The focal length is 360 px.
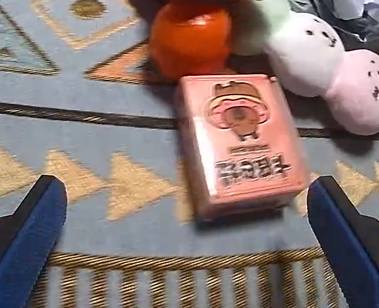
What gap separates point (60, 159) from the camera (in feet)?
0.46

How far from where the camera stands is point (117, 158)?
0.15 m

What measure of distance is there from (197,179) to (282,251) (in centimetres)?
5.0

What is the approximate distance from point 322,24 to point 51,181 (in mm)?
150

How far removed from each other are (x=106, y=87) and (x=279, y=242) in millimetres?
102

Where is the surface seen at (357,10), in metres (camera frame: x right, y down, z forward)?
(0.101, -0.081, 0.186)

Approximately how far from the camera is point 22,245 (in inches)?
3.43

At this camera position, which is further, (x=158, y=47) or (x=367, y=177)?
(x=367, y=177)

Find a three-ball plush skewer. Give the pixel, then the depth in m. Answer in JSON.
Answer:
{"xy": [312, 56], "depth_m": 0.162}

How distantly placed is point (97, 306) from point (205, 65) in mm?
106

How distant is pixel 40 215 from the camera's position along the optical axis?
10.1 cm

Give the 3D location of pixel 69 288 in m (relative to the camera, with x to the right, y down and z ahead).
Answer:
(-0.042, 0.050, 0.120)

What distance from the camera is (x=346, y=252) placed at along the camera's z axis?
88 millimetres

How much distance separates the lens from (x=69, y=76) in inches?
6.12

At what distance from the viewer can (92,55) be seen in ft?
0.54

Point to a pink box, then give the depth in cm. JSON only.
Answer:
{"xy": [239, 141], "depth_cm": 14.0}

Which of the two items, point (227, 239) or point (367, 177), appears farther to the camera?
point (367, 177)

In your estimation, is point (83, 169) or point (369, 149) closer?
point (83, 169)

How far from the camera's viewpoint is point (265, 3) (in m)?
0.17
